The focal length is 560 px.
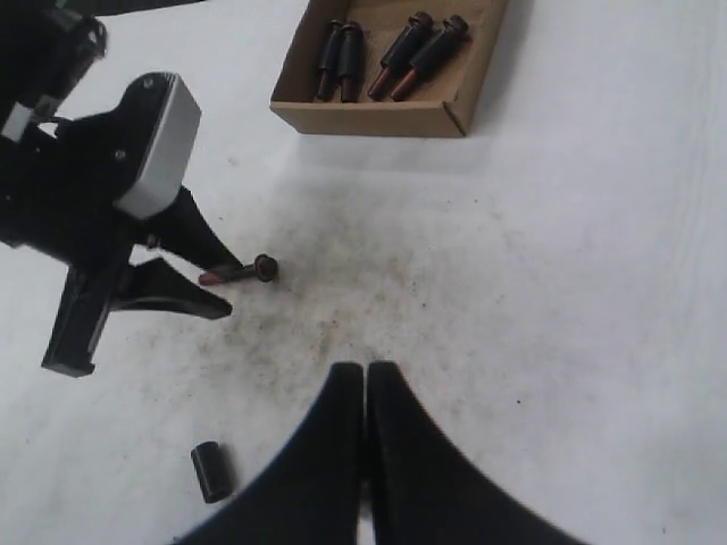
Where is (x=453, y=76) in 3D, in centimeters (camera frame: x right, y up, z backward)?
(6.4, 12.4, -40.6)

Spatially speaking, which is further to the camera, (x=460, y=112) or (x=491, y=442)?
(x=460, y=112)

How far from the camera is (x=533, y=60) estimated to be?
380 mm

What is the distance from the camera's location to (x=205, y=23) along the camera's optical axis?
59.2 centimetres

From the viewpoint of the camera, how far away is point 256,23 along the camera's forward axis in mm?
548

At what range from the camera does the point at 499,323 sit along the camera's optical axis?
12.65 inches

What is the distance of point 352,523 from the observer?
0.209 ft

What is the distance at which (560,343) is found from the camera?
0.988 feet

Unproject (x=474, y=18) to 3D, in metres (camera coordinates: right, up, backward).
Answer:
(0.081, 0.170, -0.417)

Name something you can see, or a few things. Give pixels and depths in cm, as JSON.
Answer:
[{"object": "sleeve", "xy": [210, 470], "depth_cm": 35.7}, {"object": "cardboard box", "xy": [375, 117], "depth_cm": 38.9}]

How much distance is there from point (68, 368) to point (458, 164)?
0.260m

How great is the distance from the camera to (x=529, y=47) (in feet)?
1.266

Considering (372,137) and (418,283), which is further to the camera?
(372,137)

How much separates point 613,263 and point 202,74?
430 millimetres

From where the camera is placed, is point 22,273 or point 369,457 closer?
point 369,457

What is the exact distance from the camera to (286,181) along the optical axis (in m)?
0.446

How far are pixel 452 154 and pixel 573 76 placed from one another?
9.0cm

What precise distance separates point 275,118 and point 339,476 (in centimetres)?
43.8
